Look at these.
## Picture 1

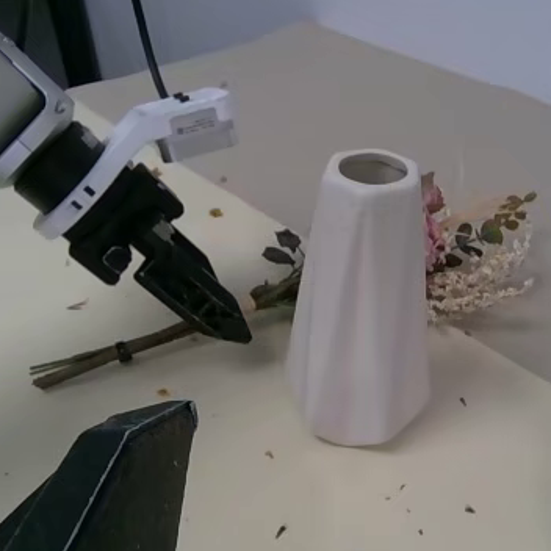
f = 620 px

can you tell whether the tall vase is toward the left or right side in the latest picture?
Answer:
right
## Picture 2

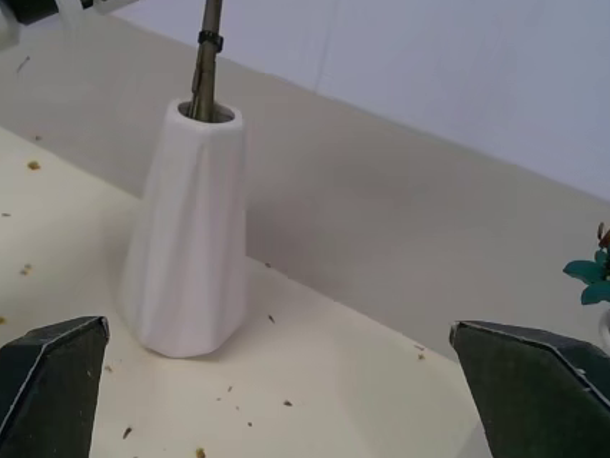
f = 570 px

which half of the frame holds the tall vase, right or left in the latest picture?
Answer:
left
